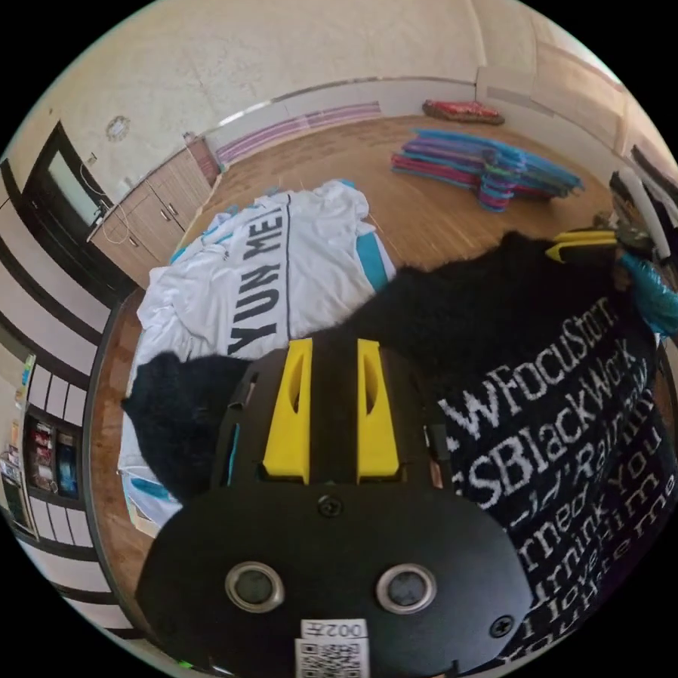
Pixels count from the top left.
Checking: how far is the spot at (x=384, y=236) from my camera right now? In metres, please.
I'd say 0.356 metres.
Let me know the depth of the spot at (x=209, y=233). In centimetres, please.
53.5 centimetres from the camera.
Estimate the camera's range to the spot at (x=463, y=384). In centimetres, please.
Roughly 17.3 centimetres from the viewpoint.
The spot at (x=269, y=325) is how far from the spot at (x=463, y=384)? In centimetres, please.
I'd say 26.7 centimetres.
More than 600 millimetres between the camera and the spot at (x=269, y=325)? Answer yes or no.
no
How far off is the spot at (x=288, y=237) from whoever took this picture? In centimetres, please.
That's 41.7 centimetres.
